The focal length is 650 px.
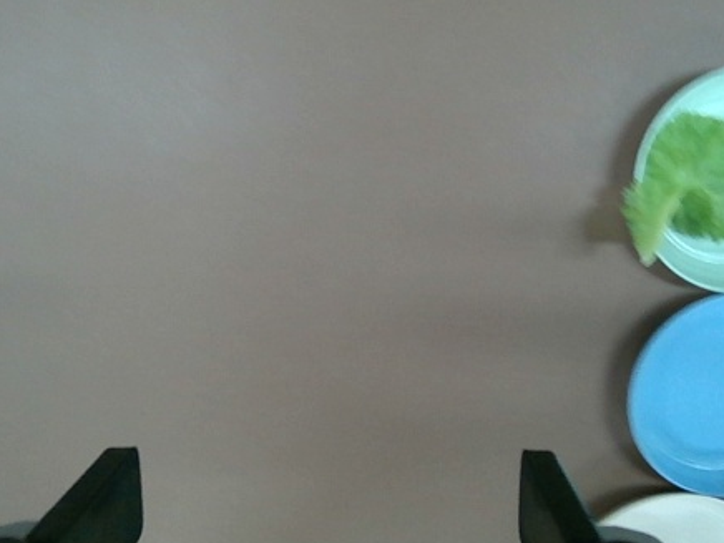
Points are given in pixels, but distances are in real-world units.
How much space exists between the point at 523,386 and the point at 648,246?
6.84 inches

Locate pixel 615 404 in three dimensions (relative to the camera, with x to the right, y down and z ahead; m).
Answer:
(0.242, 0.127, 0.617)

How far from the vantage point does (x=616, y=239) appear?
587mm

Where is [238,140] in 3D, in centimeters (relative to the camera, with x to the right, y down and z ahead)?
(-10.8, -11.5, 56.0)

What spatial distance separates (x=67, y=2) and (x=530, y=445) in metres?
0.58

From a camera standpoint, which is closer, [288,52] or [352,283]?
[288,52]

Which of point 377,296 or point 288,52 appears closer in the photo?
point 288,52

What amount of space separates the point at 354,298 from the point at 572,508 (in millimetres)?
468

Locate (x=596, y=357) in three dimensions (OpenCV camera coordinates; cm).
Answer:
(22.2, 8.1, 60.8)

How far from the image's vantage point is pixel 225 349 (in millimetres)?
595

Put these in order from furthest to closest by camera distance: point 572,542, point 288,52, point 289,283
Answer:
point 289,283, point 288,52, point 572,542

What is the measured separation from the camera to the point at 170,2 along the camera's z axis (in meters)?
0.54

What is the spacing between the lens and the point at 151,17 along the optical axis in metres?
0.54

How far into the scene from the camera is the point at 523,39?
0.55 metres

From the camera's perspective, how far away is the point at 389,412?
611mm

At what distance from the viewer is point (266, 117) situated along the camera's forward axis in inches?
21.93

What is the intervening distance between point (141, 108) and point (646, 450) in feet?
1.81

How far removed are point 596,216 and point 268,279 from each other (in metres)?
0.30

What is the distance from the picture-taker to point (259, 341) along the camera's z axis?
1.950ft

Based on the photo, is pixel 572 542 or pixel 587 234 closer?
pixel 572 542

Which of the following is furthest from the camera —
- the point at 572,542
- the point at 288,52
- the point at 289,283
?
the point at 289,283

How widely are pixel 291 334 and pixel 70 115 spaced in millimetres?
272

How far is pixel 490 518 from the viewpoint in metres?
0.64
